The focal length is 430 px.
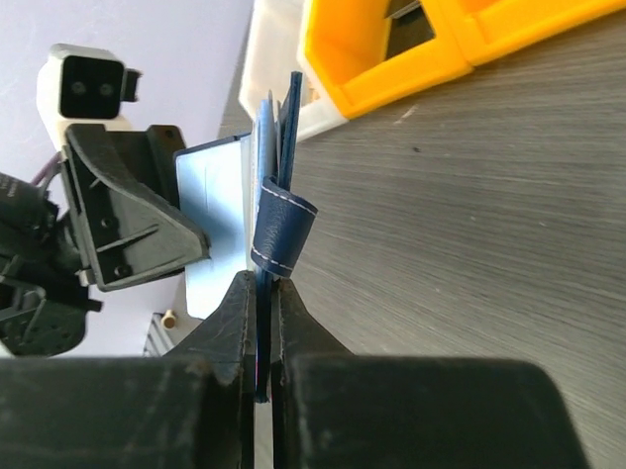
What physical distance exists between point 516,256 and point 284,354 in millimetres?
218

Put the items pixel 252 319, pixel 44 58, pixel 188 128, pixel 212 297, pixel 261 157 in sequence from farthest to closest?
pixel 188 128 > pixel 44 58 > pixel 212 297 > pixel 261 157 > pixel 252 319

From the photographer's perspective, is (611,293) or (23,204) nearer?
(611,293)

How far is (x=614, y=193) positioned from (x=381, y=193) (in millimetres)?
165

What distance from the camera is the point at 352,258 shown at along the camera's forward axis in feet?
1.23

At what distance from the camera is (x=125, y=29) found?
654mm

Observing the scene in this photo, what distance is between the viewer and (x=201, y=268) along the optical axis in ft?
0.71

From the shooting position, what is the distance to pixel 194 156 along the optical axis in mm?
222

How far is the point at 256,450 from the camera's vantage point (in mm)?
83

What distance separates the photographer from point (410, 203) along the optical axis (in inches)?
13.13

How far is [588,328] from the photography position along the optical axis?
22.3 centimetres

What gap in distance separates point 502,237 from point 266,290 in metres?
0.19

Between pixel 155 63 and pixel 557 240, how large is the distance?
2.174 ft

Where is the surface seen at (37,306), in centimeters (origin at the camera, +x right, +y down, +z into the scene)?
(-21.6, 5.6, 31.6)

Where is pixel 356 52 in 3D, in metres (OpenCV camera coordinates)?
(0.036, -0.155, 0.368)

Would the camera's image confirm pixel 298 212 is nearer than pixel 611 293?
Yes

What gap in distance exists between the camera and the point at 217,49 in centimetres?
73.9

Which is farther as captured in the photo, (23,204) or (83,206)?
(23,204)

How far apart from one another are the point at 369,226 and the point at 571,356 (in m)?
0.18

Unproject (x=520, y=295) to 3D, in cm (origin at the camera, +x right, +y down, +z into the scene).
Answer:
(11.7, 3.5, 25.3)

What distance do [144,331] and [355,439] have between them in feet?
2.80

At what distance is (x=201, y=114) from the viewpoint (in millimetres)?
749

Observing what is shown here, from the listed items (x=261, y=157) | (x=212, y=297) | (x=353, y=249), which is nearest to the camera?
(x=261, y=157)
